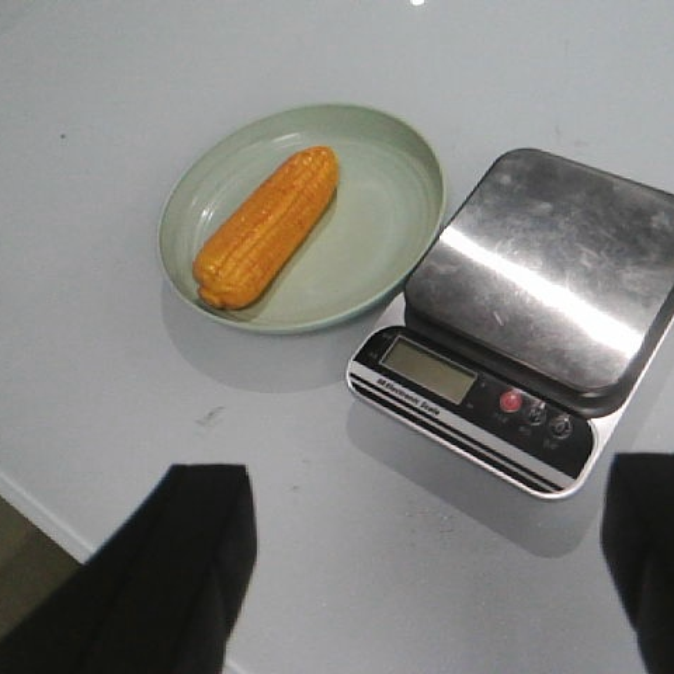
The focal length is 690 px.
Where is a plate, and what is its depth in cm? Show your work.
Position in the image: (378, 228)
Edges: (164, 270), (440, 170)
Apparent size = sqrt((440 - 164)^2 + (270 - 170)^2) = 294 px
Real size: about 19.5 cm
Distance = focal length * real size / apparent size = 690 * 19.5 / 294 = 45.8 cm
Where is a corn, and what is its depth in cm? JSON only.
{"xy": [243, 256], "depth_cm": 42.7}
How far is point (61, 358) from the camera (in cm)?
45.9
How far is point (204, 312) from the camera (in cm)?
42.6
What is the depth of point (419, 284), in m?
0.401
